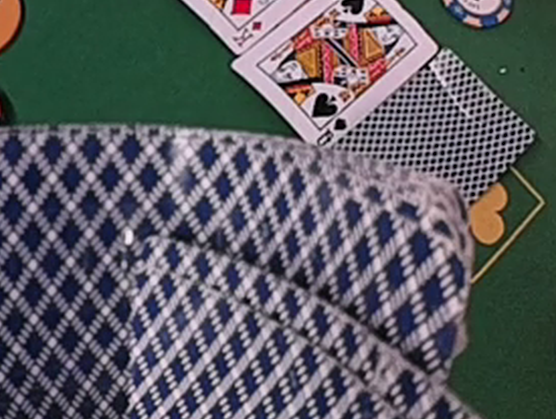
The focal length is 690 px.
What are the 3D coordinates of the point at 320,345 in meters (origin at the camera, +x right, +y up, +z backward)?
(0.004, -0.013, -0.064)

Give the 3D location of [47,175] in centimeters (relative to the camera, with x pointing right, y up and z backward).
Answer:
(-2.4, 0.3, -6.9)

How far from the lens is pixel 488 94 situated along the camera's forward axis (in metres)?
0.316

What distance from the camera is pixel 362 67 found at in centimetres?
31.8

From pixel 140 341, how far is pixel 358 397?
0.027 m

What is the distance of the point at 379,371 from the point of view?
61mm

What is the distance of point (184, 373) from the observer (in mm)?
74

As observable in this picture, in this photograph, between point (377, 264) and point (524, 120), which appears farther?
point (524, 120)

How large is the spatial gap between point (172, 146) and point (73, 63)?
257mm

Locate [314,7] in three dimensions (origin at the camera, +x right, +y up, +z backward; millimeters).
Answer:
(19, 96, -321)

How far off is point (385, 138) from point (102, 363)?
9.81 inches

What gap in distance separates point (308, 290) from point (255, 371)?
1.0 cm

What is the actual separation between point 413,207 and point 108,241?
3.3 cm

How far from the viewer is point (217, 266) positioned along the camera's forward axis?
0.231ft

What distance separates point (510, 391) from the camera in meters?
0.291

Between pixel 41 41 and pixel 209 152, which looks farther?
pixel 41 41

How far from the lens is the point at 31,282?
7.0cm

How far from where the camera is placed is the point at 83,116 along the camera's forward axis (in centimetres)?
30.2

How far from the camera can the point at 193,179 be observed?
2.85 inches

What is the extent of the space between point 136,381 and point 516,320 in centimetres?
25.5

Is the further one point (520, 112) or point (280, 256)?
point (520, 112)
